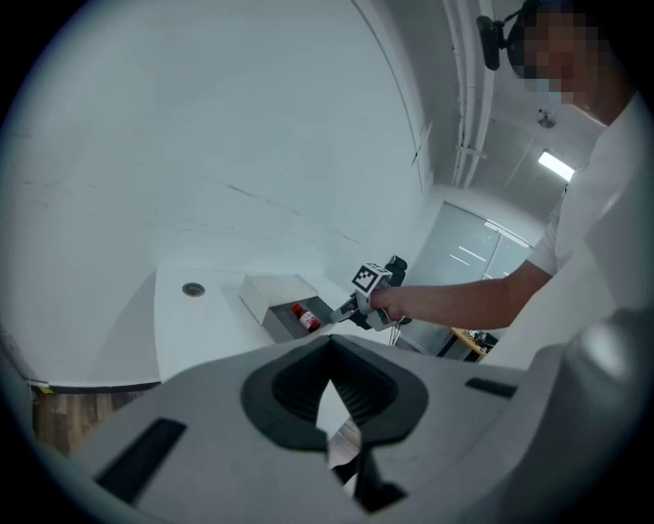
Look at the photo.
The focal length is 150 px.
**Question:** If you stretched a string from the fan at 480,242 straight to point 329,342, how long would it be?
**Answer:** Can't see any fan.

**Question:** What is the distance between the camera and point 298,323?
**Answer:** 0.457 m.

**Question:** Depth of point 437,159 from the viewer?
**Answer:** 1.667 m.

